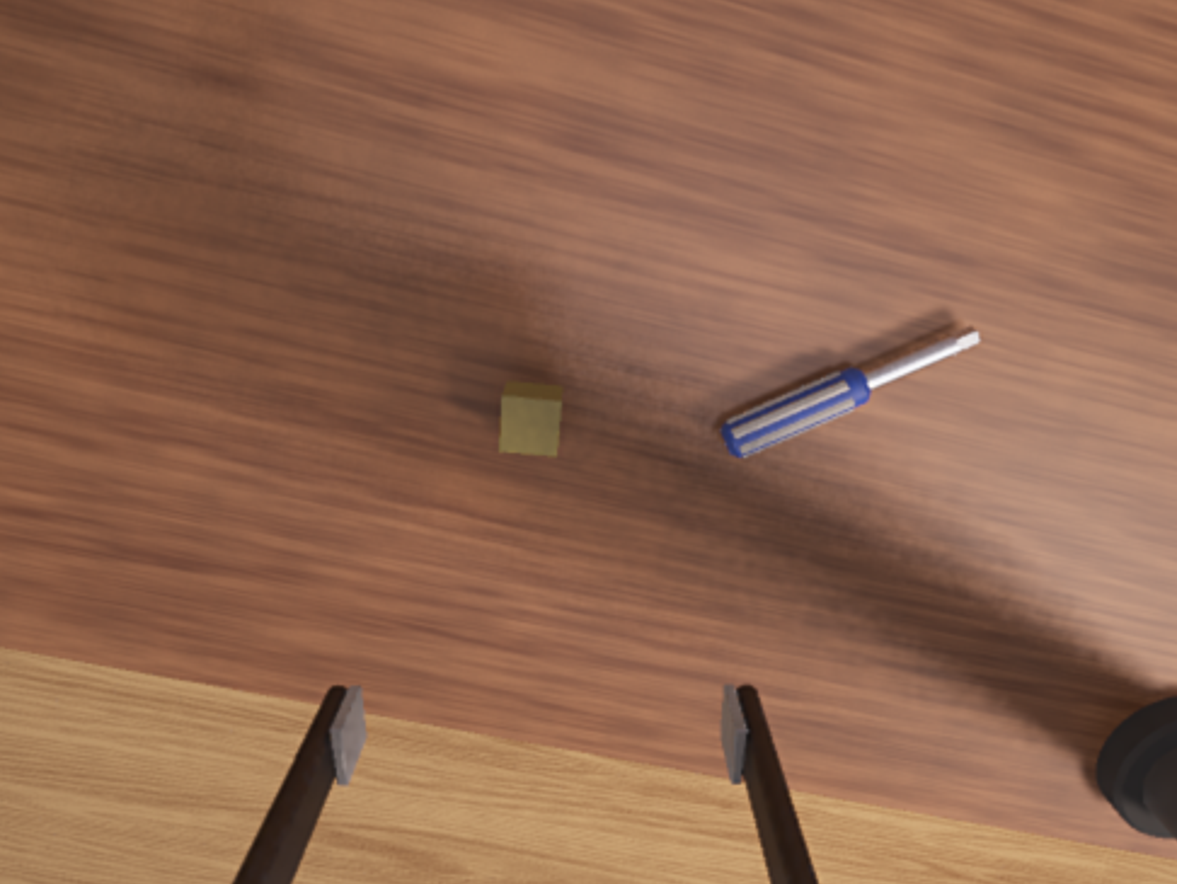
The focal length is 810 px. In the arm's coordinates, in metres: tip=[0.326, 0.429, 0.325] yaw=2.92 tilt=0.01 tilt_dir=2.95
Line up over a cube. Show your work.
Cube: at (531, 417)
Spot straight below the gripper: (561, 418)
Gap right in the picture: about -0.013 m
Gap up in the picture: about 0.008 m
Picture right, in the arm's axes = (cos(yaw), sin(yaw)) = (cos(2.92), sin(2.92)) = (-0.976, 0.220)
Picture up, in the arm's axes = (-sin(yaw), cos(yaw)) = (-0.220, -0.976)
Move = gap right * picture right + gap up * picture up = -0.013 * (-0.976, 0.220) + 0.008 * (-0.220, -0.976) = (0.011, -0.011) m
New position = tip + move = (0.326, 0.429) + (0.011, -0.011) = (0.337, 0.418) m
Distance to move = sqrt(0.011^2 + (-0.011)^2) = 0.016 m
Lined up before moving (within 0.02 m)? 0.016 < 0.02, so yes
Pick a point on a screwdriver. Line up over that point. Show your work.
Screwdriver: at (831, 395)
Spot straight below the gripper: (561, 418)
Gap right in the picture: about 0.128 m
Gap up in the picture: about 0.016 m
Picture right, in the arm's axes = (cos(yaw), sin(yaw)) = (cos(2.92), sin(2.92)) = (-0.976, 0.220)
Picture up, in the arm's axes = (-sin(yaw), cos(yaw)) = (-0.220, -0.976)
Move = gap right * picture right + gap up * picture up = 0.128 * (-0.976, 0.220) + 0.016 * (-0.220, -0.976) = (-0.128, 0.013) m
New position = tip + move = (0.326, 0.429) + (-0.128, 0.013) = (0.198, 0.442) m
Distance to move = sqrt((-0.128)^2 + 0.013^2) = 0.129 m
Lined up before moving (within 0.02 m)? 0.129 >= 0.02, so no
